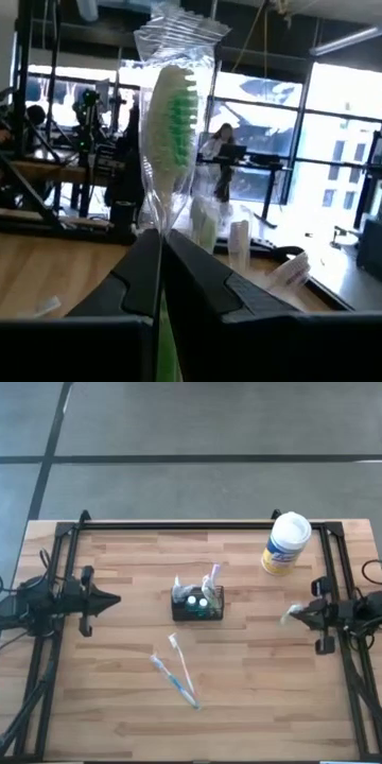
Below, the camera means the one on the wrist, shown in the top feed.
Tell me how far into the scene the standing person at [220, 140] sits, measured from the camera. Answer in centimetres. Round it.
Roughly 435 cm.
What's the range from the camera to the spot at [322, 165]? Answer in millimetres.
The camera is 5069 mm from the spot at [322, 165].
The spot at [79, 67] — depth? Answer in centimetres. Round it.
Roughly 416 cm.
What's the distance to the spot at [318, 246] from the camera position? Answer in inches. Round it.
About 152 in from the camera.
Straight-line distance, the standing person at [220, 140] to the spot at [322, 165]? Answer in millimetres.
The distance is about 1614 mm.
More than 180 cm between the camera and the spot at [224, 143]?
yes
